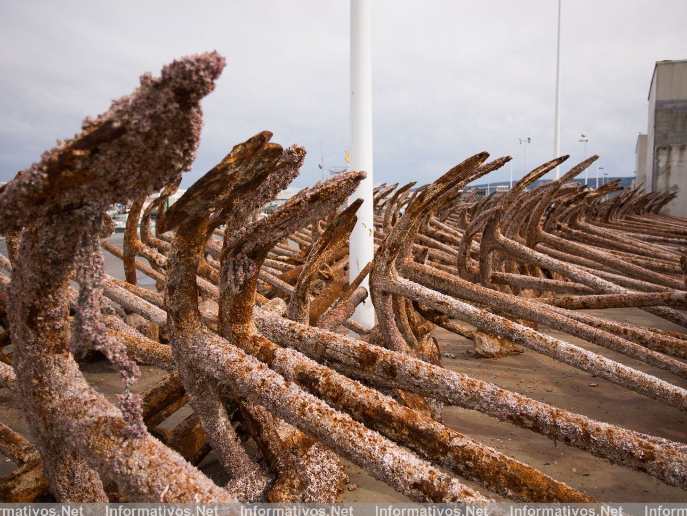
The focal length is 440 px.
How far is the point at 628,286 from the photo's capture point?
3.21 meters

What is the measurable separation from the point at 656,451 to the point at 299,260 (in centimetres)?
411

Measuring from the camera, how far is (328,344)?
167 centimetres

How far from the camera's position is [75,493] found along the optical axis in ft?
4.65

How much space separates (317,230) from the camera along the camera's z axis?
607 cm

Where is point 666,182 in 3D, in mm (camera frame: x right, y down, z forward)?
(11775, -2738, 15488)

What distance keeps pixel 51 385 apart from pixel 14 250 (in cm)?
200

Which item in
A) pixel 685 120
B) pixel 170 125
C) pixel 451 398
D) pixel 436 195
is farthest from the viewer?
pixel 685 120

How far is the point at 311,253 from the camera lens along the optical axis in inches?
82.0

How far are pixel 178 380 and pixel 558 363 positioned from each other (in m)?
3.17

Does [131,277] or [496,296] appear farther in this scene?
[131,277]

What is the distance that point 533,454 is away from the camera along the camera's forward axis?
7.46 ft

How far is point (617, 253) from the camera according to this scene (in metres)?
4.49

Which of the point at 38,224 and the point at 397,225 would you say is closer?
the point at 38,224

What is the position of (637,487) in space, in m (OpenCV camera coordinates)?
(1.35, 1.05, 1.95)

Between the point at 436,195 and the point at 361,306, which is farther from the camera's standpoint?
the point at 361,306

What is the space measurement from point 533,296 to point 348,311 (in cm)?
287

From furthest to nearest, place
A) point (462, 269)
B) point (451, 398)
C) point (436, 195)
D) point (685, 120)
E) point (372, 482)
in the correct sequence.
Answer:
point (685, 120)
point (462, 269)
point (436, 195)
point (372, 482)
point (451, 398)

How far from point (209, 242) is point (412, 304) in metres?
2.03

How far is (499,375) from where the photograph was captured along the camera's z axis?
11.3 feet

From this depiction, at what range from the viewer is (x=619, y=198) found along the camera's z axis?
1146cm

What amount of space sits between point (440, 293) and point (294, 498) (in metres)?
1.31

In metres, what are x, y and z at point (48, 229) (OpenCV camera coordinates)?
(-0.66, -0.06, 1.02)
